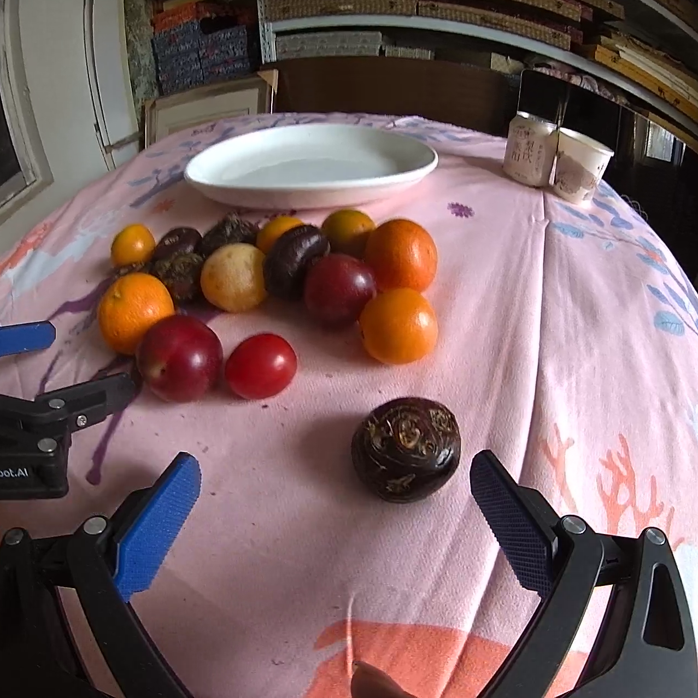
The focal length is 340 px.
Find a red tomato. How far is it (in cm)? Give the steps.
Location: (261, 365)
Edges: (234, 394), (287, 341)
Apparent size = sqrt((287 - 234)^2 + (394 - 341)^2) = 75 px
Physical size: about 3.3 cm
Distance = focal length * physical size / apparent size = 340 * 3.3 / 75 = 15.0 cm
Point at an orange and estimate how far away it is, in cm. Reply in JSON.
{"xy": [135, 310], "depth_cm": 14.8}
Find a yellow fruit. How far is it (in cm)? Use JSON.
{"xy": [234, 277], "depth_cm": 17.2}
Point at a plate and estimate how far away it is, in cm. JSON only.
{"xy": [310, 163], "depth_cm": 33.8}
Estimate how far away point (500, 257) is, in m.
0.221
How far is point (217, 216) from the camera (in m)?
0.270
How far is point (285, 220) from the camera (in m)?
0.198
